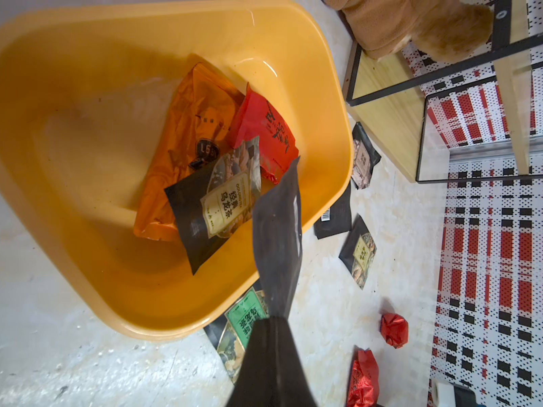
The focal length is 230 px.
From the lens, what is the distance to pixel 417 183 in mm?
540

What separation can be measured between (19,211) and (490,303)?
0.89 m

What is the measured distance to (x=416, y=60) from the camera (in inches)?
19.87

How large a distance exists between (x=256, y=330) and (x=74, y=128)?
0.16 metres

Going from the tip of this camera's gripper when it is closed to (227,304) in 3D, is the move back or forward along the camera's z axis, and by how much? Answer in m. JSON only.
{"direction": "forward", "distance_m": 0.052}

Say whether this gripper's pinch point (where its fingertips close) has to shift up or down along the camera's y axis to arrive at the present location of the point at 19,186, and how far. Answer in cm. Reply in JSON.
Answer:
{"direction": "up", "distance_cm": 5.6}

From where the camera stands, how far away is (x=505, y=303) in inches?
23.44

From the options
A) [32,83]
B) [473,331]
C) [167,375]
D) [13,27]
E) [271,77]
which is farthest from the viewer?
[473,331]

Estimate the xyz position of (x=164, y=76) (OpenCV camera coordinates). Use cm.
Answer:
(-8.3, -9.3, 17.5)

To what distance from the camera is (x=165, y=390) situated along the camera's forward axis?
18.8 cm

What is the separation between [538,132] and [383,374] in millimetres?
690

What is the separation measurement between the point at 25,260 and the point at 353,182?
0.36 metres

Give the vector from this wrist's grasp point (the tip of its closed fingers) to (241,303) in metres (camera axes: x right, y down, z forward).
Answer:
(-0.029, 0.045, 0.136)

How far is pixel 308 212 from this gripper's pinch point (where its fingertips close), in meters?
0.13

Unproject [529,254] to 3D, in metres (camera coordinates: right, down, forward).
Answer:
(0.652, 0.121, 0.586)

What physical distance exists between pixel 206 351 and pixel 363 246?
278mm

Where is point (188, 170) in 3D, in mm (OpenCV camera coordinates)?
(-65, -24, 178)

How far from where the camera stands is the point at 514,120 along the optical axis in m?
0.28

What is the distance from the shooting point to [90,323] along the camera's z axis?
15.6 cm

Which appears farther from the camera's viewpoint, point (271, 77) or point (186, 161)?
point (271, 77)

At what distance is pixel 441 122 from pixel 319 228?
57.9 cm

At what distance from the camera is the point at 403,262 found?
49.1cm

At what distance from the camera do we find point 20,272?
13.4 cm

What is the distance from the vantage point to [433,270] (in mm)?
621

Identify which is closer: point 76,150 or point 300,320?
point 76,150

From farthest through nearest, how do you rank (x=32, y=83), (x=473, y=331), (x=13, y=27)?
(x=473, y=331) > (x=32, y=83) > (x=13, y=27)

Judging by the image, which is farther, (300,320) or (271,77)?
(300,320)
